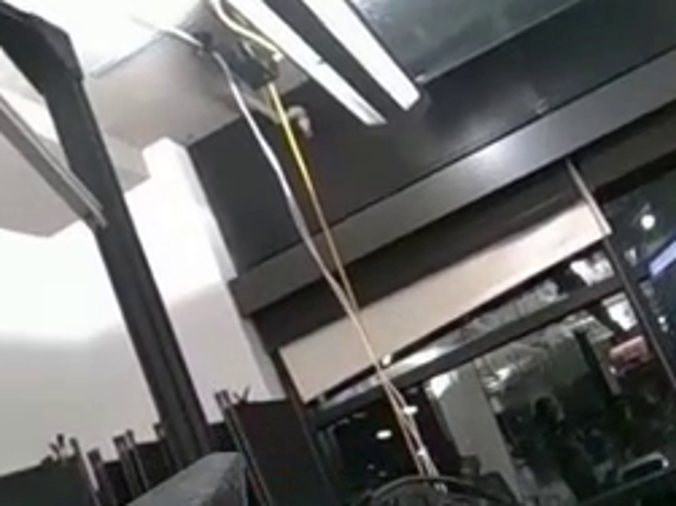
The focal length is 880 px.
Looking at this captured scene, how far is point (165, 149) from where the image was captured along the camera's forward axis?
3813mm

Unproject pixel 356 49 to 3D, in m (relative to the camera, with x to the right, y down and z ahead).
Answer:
(0.054, -0.517, 2.310)

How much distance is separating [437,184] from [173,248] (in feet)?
3.641

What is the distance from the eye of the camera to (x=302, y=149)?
3.752 m

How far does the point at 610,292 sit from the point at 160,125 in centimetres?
198.5

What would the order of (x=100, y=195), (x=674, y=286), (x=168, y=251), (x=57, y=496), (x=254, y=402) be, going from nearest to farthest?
1. (x=100, y=195)
2. (x=674, y=286)
3. (x=57, y=496)
4. (x=254, y=402)
5. (x=168, y=251)

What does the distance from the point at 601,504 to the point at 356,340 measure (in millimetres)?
1191

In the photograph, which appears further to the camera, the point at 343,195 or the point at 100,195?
the point at 343,195

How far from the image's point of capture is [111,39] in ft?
10.535

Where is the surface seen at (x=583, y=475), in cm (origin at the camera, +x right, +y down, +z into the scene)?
(99.1, 89.6, 340.4)

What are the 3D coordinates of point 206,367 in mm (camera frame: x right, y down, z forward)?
(-519, 462, 3514)

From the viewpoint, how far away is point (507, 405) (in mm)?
3498

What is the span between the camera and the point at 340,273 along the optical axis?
3654mm

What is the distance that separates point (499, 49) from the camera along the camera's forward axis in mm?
3657

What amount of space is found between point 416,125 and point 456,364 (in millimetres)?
1002

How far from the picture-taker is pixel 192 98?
3720 millimetres

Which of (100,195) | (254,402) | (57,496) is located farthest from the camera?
(254,402)

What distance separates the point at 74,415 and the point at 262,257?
98.6cm

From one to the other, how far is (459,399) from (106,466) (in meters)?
1.408

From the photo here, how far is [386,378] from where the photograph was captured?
3585 mm

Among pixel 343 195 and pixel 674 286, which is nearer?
pixel 674 286

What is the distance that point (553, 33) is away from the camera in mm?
3622
